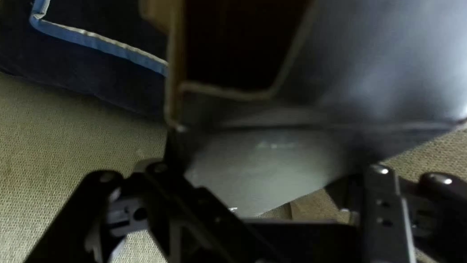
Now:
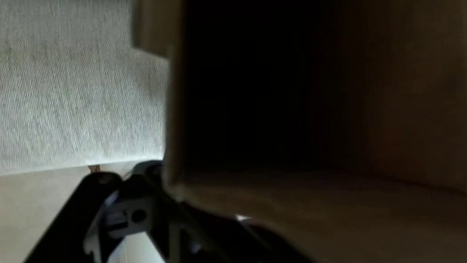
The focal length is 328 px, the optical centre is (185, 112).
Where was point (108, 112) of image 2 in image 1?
hidden
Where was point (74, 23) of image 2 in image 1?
[83, 152]
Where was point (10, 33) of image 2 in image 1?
[16, 153]
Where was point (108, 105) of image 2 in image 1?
hidden
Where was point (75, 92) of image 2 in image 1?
hidden
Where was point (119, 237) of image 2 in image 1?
on the gripper
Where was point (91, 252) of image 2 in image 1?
on the gripper
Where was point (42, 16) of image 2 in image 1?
[53, 140]
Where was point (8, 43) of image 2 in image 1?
[9, 164]
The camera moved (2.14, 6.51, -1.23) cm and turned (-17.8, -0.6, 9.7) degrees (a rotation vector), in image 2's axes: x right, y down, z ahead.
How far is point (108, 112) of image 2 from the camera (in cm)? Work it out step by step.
In image 1: hidden, so can't triangulate
Depth by eye ≈ 50.3 cm
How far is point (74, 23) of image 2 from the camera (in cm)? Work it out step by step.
In image 1: (83, 152)
Lens distortion: small
Without the rotation = (83, 152) rotated by (17.8, 0.6, -9.7) degrees = (86, 66)
Shift in y = 66 − 23 = 43 px
Pixels from centre = 66 − 112 = -46 px
Depth = (focal length × move down − pixels from centre × move ahead) / shift = (328 × 6.51 − (-46) × (-1.23)) / 43 = (2135.28 − 56.58) / 43 = 2078.7 / 43 = 48.3 cm
